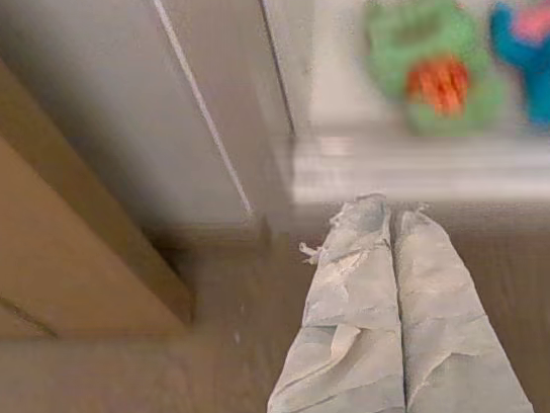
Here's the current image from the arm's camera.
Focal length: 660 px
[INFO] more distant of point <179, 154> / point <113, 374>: Point <113, 374>
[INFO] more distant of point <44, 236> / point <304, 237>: Point <304, 237>
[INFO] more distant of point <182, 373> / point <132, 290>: Point <182, 373>
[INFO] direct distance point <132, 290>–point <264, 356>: 201 millimeters
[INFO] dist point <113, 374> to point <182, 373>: 81 millimeters
